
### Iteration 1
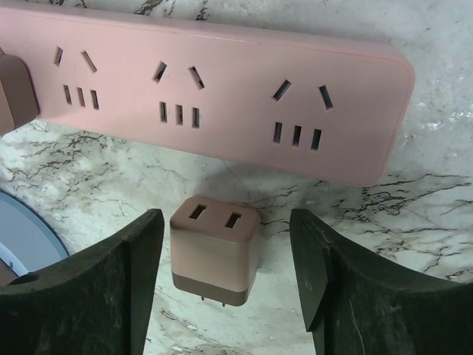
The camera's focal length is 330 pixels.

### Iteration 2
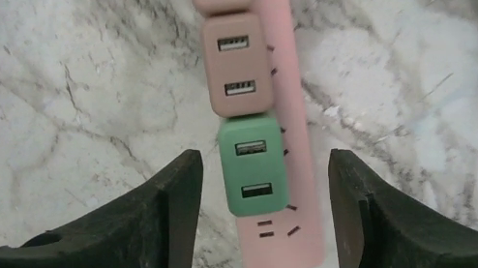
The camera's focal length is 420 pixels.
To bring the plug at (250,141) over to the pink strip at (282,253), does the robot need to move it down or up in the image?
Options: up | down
down
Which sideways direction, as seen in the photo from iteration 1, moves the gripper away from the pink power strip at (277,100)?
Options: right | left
left
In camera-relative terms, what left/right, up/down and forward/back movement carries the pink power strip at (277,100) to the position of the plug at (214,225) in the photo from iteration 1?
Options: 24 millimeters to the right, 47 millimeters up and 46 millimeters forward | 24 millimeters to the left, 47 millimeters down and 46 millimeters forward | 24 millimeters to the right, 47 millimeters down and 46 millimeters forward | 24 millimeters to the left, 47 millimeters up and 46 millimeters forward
24 millimeters to the left, 47 millimeters down and 46 millimeters forward
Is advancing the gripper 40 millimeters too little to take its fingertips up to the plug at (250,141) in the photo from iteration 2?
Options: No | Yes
No
